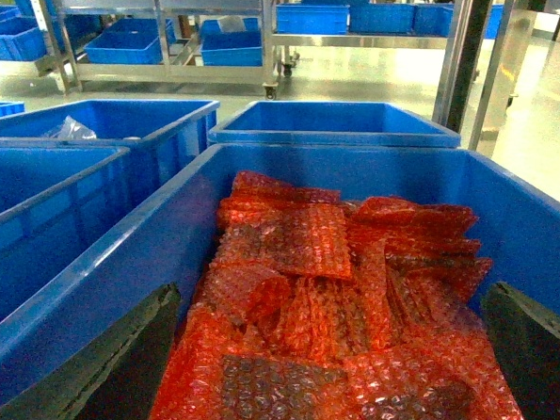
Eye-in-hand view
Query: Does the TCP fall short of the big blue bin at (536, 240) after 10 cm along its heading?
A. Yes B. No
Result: A
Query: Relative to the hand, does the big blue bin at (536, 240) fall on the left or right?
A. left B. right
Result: B
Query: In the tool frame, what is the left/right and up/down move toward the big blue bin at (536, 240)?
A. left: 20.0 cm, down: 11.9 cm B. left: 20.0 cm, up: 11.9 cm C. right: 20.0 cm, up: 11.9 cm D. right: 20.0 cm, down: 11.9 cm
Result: D
